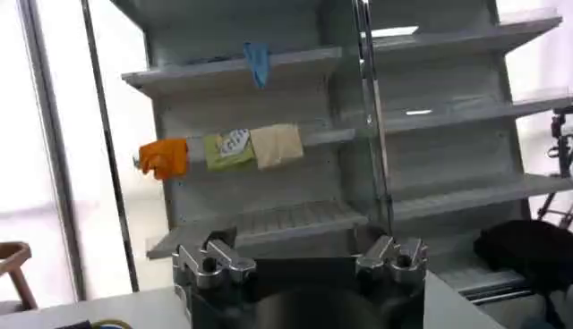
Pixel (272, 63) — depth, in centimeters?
Seen from the camera, pixel (272, 63) lies at a depth of 120.3 cm.
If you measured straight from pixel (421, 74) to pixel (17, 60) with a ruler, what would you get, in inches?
In the real scene, pixel (421, 74) and pixel (17, 60) are separated by 89.4 in, point to point.
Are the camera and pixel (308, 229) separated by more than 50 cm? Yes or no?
Yes
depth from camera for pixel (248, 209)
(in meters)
The range from the camera to pixel (248, 209) is 1.549 m.
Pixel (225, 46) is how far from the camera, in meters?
In this image, the depth of pixel (225, 46) is roughly 1.546 m.
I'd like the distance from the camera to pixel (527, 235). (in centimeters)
Along the camera's viewing axis, pixel (527, 235) is 124.4 cm out.
